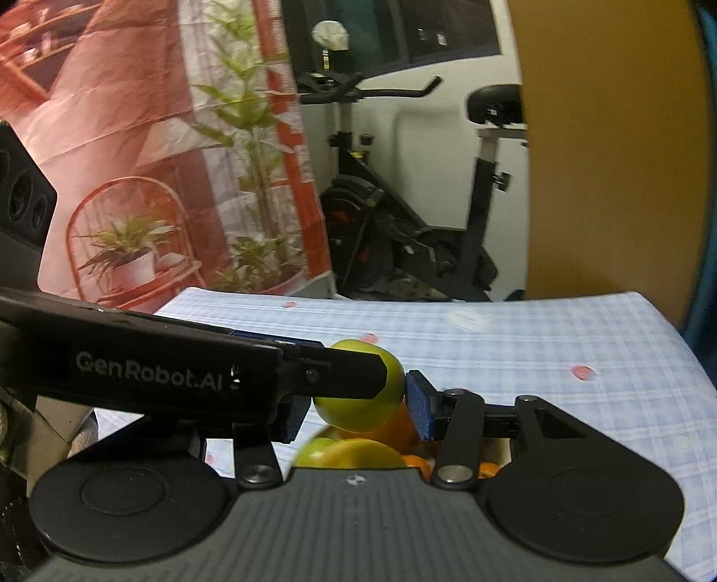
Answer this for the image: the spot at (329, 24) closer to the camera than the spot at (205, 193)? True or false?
False

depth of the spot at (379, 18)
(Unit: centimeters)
121.8 centimetres

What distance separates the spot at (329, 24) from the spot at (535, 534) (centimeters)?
187.6 centimetres

